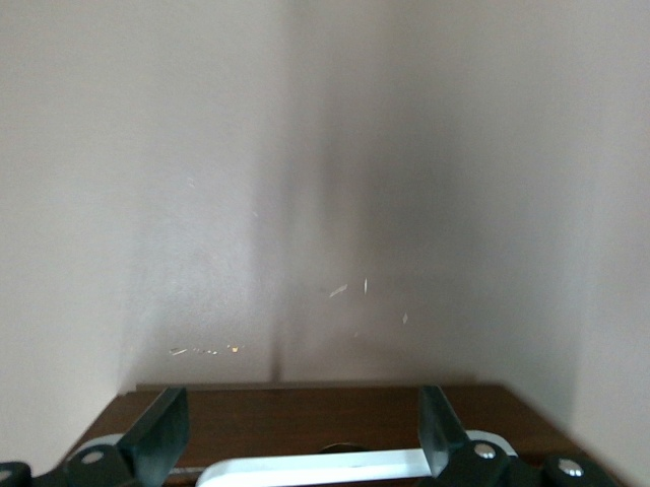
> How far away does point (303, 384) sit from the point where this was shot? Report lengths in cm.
Somewhere near 34.3 cm.
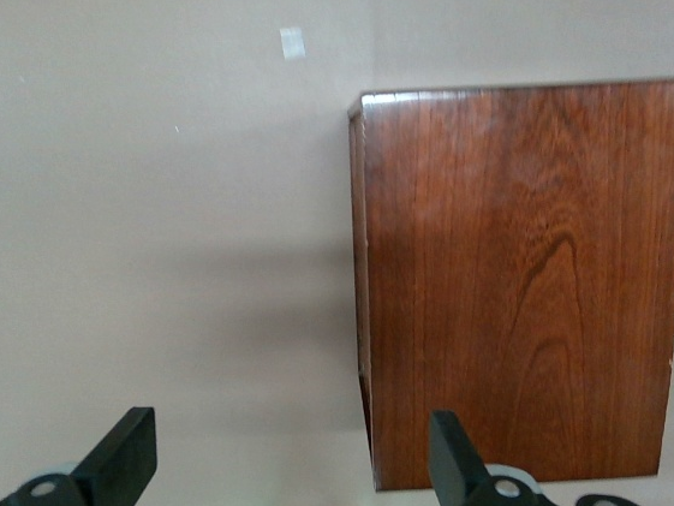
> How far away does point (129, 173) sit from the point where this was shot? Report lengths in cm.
Somewhere near 54.8 cm.
